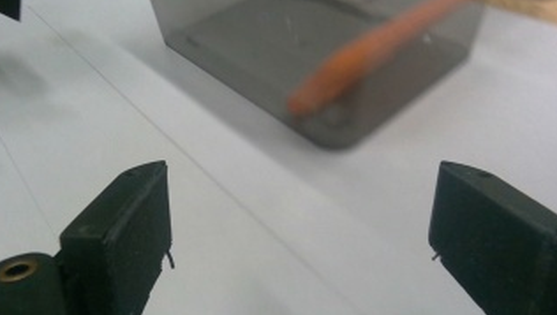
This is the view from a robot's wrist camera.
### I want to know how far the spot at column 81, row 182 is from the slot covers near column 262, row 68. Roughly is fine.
I don't see any slot covers in this image.

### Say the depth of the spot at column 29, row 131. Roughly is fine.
I'd say 287mm.

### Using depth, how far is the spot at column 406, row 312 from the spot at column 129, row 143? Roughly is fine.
Just about 206mm.

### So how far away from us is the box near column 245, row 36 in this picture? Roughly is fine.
About 241mm.

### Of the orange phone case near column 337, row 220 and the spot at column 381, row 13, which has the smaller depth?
I can't find the orange phone case in this picture.

